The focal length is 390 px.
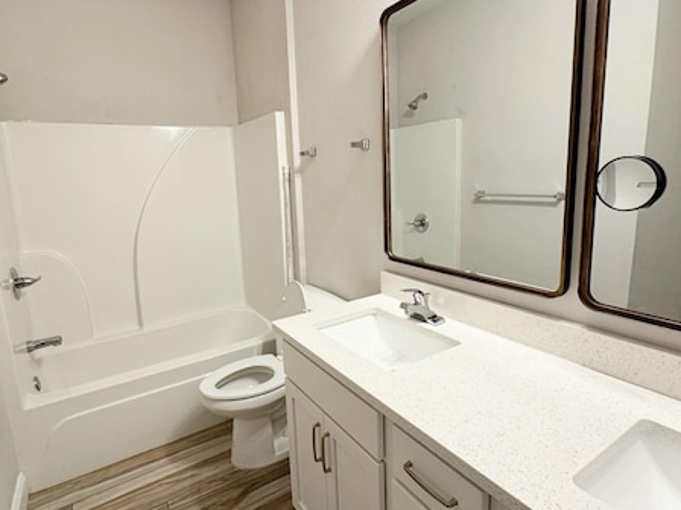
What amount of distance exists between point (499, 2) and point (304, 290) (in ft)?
4.81

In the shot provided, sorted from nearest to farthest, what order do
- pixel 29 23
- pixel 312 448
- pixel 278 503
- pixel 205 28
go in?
pixel 312 448 < pixel 278 503 < pixel 29 23 < pixel 205 28

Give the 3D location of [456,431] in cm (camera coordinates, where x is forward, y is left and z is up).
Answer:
(80, -23, -35)

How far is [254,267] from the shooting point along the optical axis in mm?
2725

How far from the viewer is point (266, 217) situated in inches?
95.7

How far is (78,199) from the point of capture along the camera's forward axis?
2.29m

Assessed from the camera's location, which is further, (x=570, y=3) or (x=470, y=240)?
(x=470, y=240)

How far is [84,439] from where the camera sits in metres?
1.86

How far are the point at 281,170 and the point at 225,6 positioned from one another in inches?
55.4

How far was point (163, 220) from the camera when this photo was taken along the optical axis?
257cm

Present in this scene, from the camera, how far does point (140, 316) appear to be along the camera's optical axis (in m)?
2.59

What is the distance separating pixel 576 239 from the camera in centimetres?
105

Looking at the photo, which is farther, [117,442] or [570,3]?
[117,442]

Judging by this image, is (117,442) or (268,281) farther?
(268,281)

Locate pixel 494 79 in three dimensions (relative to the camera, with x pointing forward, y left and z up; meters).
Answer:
(1.18, -0.46, 0.53)

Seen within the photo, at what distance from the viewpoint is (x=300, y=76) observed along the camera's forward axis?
6.67 feet

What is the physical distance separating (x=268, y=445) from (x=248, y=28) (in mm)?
2462

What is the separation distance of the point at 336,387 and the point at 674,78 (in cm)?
106

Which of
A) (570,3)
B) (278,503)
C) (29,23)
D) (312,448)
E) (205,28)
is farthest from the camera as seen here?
(205,28)

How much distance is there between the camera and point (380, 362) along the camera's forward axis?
1.42 metres

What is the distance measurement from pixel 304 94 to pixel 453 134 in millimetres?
997

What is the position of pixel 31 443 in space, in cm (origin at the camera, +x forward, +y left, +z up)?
(177, 143, -87)

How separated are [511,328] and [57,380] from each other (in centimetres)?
248
